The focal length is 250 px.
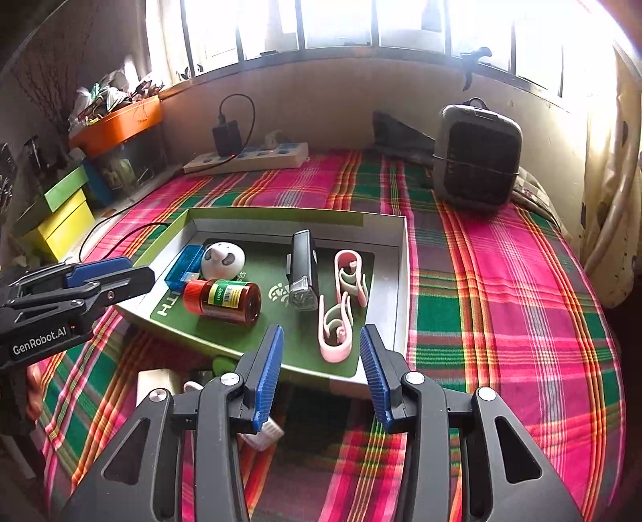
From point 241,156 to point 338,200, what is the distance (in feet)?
0.780

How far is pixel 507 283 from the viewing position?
189 millimetres

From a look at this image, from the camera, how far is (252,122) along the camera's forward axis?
0.455 metres

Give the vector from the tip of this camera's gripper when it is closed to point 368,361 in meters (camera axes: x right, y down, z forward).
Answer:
(0.020, 0.003, -0.030)

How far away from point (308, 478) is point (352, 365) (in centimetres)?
8.0

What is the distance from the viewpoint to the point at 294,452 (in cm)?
11.6

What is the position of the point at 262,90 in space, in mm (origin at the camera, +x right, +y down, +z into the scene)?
(-117, -370, 403)

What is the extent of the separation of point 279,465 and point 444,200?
0.339 meters

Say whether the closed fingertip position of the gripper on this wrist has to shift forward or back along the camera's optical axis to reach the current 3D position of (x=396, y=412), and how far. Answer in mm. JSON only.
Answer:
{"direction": "back", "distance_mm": 62}

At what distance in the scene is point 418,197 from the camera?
1.007 feet

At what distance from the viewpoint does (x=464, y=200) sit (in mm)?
272

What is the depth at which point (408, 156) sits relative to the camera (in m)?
0.390

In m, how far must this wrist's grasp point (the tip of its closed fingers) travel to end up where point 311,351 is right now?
0.040

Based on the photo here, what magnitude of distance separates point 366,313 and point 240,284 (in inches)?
3.72

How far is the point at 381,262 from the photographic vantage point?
0.216m

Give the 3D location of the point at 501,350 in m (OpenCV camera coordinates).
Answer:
(0.139, 0.062, 0.144)

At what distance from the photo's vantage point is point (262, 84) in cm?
39.3

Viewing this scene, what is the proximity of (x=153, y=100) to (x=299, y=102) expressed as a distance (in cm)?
37.4

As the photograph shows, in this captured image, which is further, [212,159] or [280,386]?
[212,159]

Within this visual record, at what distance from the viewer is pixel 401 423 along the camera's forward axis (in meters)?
0.065

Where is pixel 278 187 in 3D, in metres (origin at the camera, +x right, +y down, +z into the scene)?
(-0.061, -0.122, 0.349)

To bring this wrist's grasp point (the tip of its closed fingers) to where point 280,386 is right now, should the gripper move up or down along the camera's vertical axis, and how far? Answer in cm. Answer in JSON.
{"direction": "down", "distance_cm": 4.0}

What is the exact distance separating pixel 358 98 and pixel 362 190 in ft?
0.724

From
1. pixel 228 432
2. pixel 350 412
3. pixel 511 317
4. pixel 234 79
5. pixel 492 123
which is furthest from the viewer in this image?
pixel 234 79

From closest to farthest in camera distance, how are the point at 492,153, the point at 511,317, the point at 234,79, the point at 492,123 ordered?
1. the point at 511,317
2. the point at 492,123
3. the point at 492,153
4. the point at 234,79

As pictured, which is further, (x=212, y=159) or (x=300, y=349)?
(x=212, y=159)
